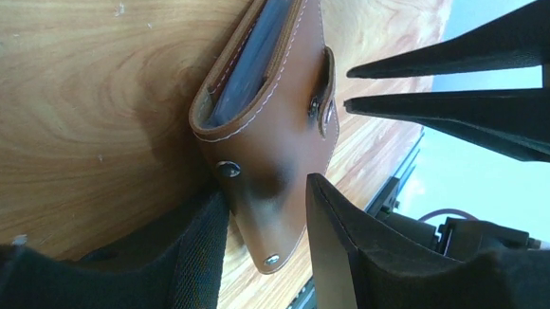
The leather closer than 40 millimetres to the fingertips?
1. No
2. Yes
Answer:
2
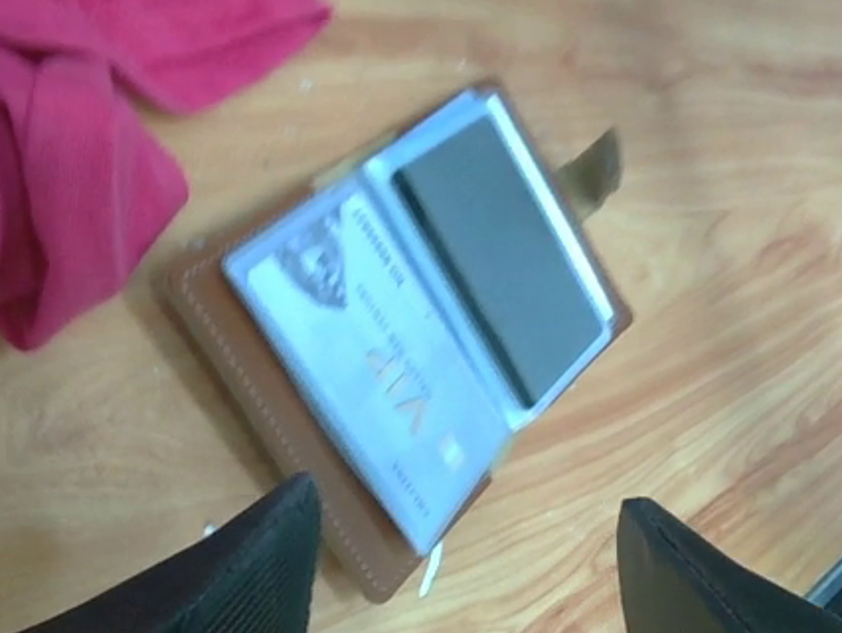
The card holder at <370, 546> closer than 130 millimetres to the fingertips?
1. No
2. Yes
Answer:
2
